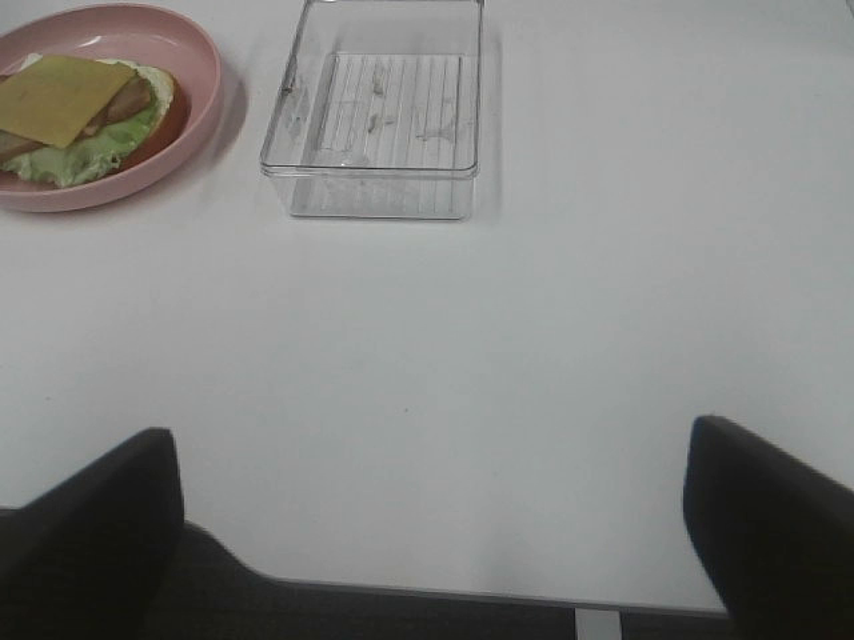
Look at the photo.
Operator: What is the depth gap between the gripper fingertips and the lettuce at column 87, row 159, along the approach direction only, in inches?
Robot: 13.6in
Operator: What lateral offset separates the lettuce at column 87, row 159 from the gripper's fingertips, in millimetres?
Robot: left: 215mm
